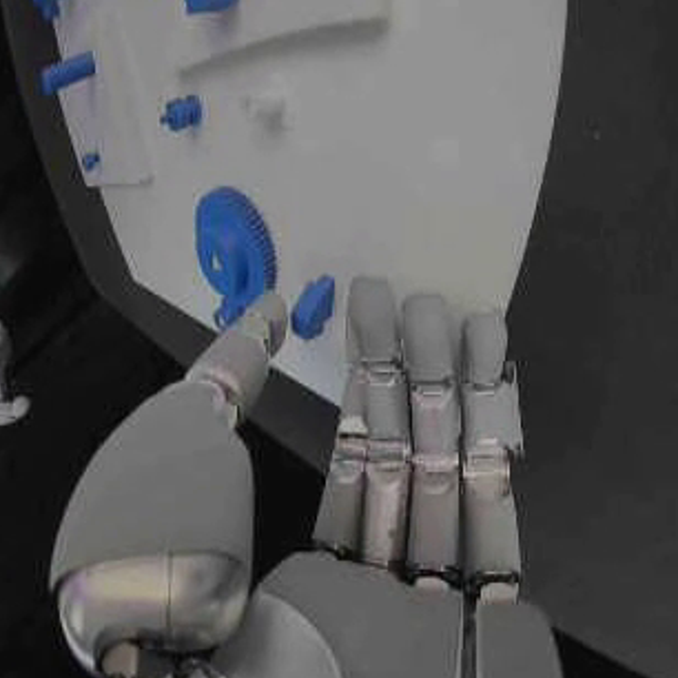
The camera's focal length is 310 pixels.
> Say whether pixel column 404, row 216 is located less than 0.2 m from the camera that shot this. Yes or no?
Yes.
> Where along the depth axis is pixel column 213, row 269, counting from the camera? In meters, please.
Roughly 0.170 m.
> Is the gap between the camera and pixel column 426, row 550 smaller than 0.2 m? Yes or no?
Yes.
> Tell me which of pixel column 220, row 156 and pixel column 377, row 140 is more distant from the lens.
Pixel column 220, row 156.
